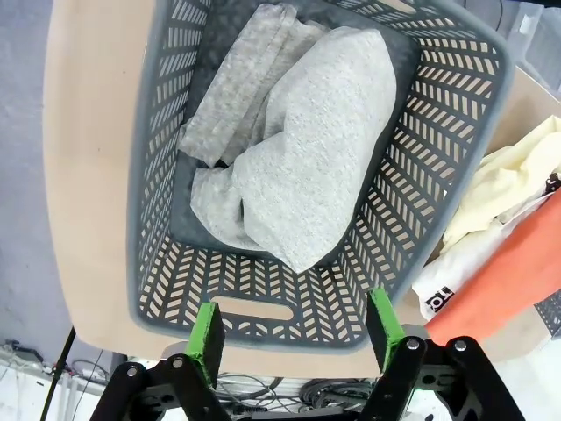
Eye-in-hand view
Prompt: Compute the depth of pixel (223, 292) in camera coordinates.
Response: 30.9 centimeters

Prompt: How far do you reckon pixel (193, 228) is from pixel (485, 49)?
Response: 32.6 centimeters

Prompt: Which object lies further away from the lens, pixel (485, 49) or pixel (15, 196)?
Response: Pixel (15, 196)

